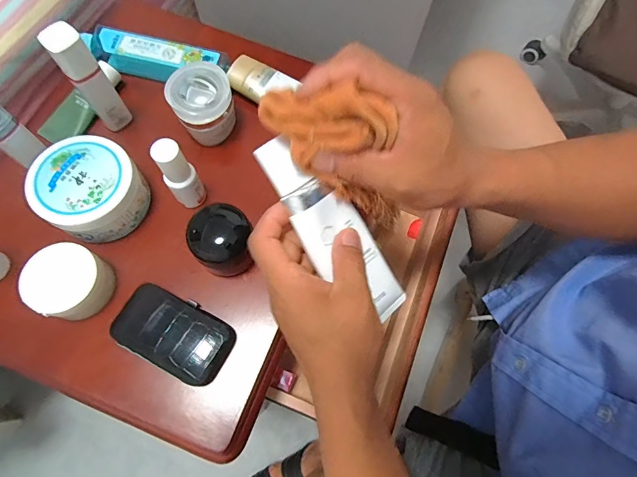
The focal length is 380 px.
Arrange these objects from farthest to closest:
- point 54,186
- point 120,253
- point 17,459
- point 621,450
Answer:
point 17,459 → point 120,253 → point 54,186 → point 621,450

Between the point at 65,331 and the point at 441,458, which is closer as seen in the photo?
the point at 65,331

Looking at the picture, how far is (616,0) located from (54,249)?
38.59 inches

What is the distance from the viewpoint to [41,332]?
0.361m

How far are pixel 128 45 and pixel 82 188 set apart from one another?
0.199 meters

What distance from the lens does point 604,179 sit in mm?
293

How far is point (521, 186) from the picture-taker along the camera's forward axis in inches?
11.10

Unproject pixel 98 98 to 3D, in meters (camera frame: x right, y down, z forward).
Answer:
(-0.233, -0.148, 0.405)

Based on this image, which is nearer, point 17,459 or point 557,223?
point 557,223

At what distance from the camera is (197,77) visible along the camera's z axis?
1.360ft

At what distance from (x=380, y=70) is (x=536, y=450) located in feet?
0.992

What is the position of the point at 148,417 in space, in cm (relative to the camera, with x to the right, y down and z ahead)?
(-15.8, 16.7, 35.5)

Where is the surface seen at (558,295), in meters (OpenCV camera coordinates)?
(0.231, 0.055, 0.367)

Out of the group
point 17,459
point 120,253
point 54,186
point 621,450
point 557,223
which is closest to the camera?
point 621,450

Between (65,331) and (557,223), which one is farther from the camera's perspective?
(65,331)

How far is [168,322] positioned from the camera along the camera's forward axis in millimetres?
360

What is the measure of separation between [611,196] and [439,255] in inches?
8.50

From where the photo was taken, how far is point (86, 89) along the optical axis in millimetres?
398

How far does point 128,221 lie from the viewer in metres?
0.388

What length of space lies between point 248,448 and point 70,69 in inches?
28.74

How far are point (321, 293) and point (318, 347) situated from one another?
1.40 inches

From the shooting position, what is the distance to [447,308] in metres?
0.840

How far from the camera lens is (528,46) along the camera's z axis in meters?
1.107
